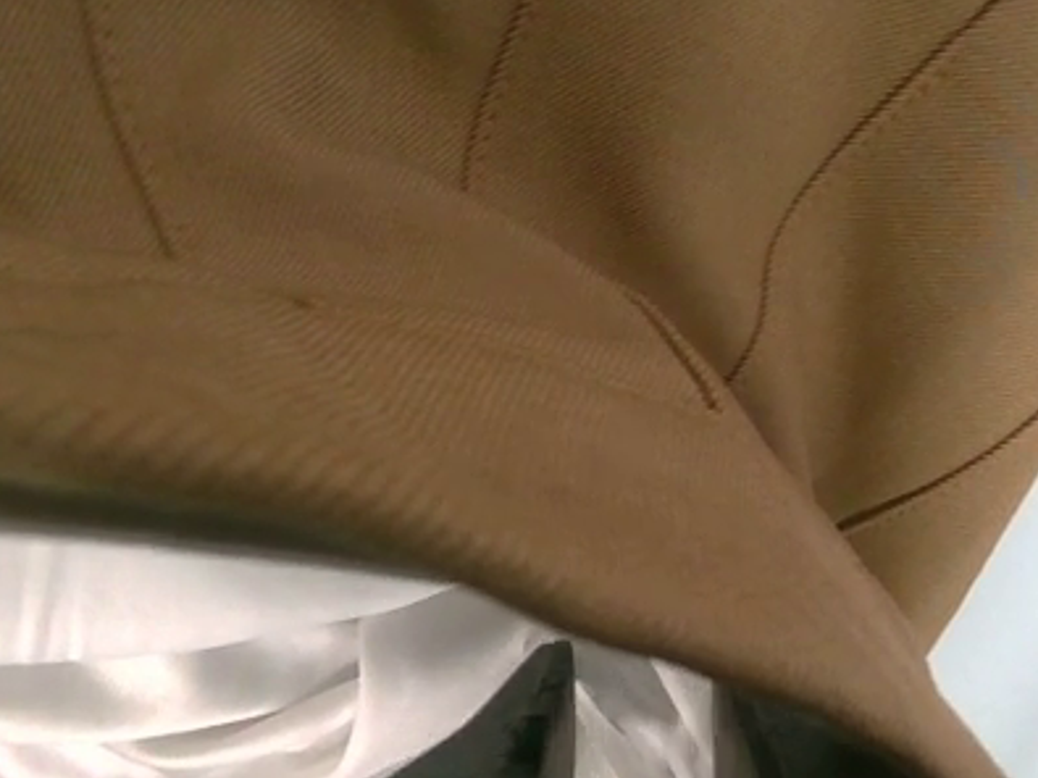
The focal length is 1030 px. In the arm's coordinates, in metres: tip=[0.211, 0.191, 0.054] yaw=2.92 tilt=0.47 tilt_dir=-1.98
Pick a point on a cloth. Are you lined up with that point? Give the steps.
Cloth: at (647, 274)
Spot straight below the gripper: (623, 539)
Gap right in the picture ≈ 0.002 m
Gap up in the picture ≈ 0.054 m
Picture right, in the arm's axes = (cos(yaw), sin(yaw)) = (cos(2.92), sin(2.92)) = (-0.976, 0.220)
Picture up, in the arm's axes = (-sin(yaw), cos(yaw)) = (-0.220, -0.976)
Move = gap right * picture right + gap up * picture up = 0.002 * (-0.976, 0.220) + 0.054 * (-0.220, -0.976) = (-0.014, -0.052) m
Target = tip + move = (0.211, 0.191) + (-0.014, -0.052) = (0.197, 0.139) m
Distance to move = sqrt((-0.014)^2 + (-0.052)^2) = 0.054 m
Lined up (within 0.02 m)? 0.054 >= 0.02, so no
